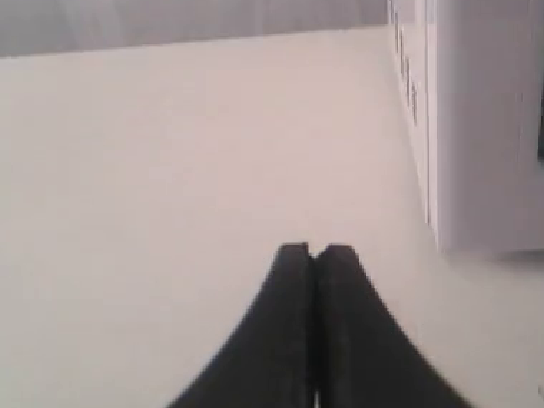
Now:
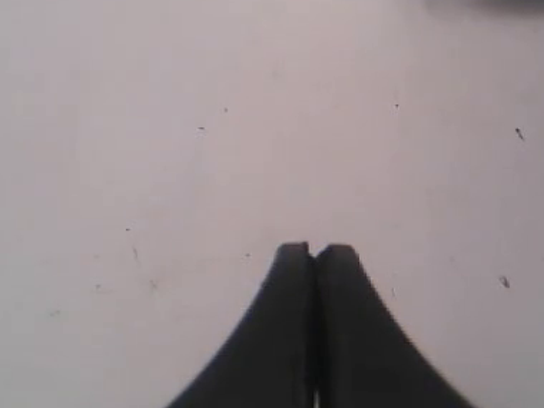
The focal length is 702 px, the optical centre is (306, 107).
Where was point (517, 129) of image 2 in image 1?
[539, 389]
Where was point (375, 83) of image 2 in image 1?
hidden
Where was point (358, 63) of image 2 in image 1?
hidden
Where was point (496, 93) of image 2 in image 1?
[517, 351]
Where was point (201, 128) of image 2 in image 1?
hidden
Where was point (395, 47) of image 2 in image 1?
[423, 302]
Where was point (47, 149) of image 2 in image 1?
out of view
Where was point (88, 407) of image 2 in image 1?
out of view
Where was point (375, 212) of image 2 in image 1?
out of view
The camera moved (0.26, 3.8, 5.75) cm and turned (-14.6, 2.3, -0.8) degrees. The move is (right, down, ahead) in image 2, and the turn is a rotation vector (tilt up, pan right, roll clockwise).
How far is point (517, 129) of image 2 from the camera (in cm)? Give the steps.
Match in image 1: (539, 389)
Lens distortion: small
With the camera's turn undone = (539, 389) rotated by (14.6, -2.3, 0.8) degrees = (492, 197)
Shift in y = 197 - 129 = 68 px
Pixels from centre = 197 - 107 = 90 px
Depth = (focal length * move down - pixels from centre * move ahead) / shift = (702 * 3.8 - 90 * 5.75) / 68 = (2667.6 - 517.5) / 68 = 2150.1 / 68 = 31.6 cm
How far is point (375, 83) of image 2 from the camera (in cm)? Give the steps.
Match in image 1: hidden, so can't triangulate
Depth ≈ 34.9 cm
